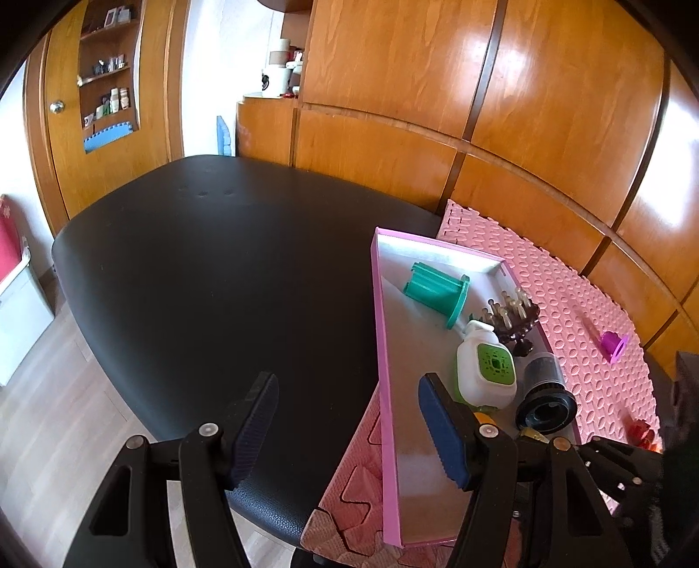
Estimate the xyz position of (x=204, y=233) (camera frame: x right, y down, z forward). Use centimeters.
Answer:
(-22.0, -10.9, 36.2)

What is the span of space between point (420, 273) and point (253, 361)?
17.7 centimetres

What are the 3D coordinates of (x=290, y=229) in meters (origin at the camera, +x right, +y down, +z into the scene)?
(-0.086, -0.114, 0.389)

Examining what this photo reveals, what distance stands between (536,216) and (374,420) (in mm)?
524

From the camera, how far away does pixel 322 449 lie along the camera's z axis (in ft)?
0.60

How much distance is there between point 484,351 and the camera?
0.19 meters

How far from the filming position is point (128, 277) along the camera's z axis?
282 mm

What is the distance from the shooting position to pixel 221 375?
0.715 feet

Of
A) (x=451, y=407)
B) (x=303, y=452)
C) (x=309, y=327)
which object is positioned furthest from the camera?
(x=309, y=327)

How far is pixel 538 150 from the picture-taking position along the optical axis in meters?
0.35

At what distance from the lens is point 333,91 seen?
1.476ft

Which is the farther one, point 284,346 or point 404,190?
point 404,190

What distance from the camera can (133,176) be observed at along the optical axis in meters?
1.13

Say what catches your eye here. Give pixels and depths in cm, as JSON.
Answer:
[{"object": "teal spool", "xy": [437, 293], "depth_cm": 24.8}, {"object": "brown hairbrush", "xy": [511, 315], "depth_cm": 22.1}, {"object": "black table", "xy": [210, 262], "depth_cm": 31.8}, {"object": "pink-rimmed box", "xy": [379, 332], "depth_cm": 20.7}, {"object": "pink foam mat", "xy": [568, 289], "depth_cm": 38.0}]

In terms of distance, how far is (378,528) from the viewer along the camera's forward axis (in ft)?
0.42

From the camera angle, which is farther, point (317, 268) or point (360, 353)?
point (317, 268)

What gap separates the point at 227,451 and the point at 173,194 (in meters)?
0.58

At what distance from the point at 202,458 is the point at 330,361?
183mm
